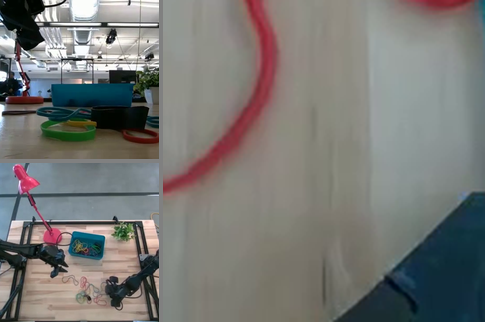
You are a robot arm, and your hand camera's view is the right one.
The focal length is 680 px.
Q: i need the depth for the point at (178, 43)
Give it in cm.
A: around 11.6 cm
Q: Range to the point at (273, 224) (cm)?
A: around 11.2 cm
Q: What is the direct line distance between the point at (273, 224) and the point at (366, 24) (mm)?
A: around 34 mm
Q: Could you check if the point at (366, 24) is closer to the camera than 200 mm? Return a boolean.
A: true
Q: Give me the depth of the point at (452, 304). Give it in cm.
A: around 6.9 cm
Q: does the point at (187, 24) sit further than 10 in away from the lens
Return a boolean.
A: false
